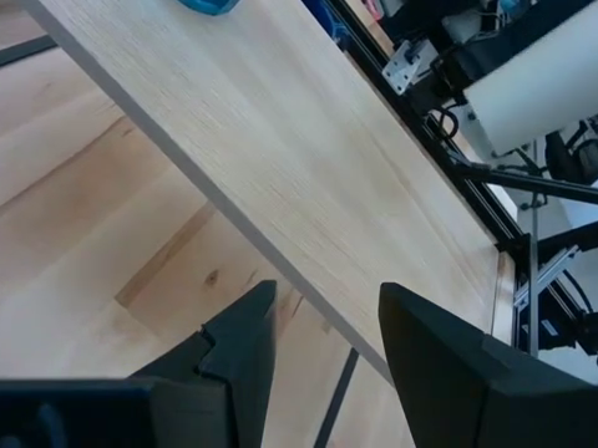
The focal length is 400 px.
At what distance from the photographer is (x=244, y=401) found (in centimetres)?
6.7

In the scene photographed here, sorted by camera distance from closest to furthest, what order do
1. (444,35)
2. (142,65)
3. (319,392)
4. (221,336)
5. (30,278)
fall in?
1. (221,336)
2. (142,65)
3. (30,278)
4. (319,392)
5. (444,35)

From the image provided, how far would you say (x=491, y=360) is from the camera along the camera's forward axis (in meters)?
0.065

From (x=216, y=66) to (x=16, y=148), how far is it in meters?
0.164

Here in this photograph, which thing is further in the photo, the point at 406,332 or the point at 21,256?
the point at 21,256

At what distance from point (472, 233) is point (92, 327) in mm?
313

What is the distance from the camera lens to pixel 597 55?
26.8cm

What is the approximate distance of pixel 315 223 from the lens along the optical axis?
230 mm

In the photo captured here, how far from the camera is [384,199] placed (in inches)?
11.19

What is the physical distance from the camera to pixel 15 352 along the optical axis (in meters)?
0.235

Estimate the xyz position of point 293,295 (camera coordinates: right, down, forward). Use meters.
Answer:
(-0.005, 0.069, 0.390)

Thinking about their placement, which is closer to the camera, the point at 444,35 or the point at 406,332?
the point at 406,332

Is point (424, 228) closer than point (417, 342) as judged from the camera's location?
No

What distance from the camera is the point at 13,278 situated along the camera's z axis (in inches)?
9.79

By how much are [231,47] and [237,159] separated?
7.7cm

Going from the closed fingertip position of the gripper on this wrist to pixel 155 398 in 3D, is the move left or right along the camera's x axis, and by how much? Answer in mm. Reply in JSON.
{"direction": "left", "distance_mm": 21}

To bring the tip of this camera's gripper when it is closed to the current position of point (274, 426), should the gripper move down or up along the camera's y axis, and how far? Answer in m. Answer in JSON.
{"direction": "down", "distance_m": 0.145}

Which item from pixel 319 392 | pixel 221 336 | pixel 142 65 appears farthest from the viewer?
pixel 319 392

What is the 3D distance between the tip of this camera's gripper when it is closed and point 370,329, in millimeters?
126

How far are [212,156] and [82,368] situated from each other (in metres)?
0.169

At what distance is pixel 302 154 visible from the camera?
0.800 feet

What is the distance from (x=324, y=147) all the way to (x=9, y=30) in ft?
0.862

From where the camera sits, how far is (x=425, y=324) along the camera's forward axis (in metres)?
0.079

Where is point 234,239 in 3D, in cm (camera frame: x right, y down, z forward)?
(-5.9, 1.4, 37.0)

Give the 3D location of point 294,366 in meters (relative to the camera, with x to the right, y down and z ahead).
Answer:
(-0.004, 0.128, 0.361)

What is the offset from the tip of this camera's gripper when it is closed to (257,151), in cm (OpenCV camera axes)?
(-3.1, -6.0, 11.1)

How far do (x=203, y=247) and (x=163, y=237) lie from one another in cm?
3.6
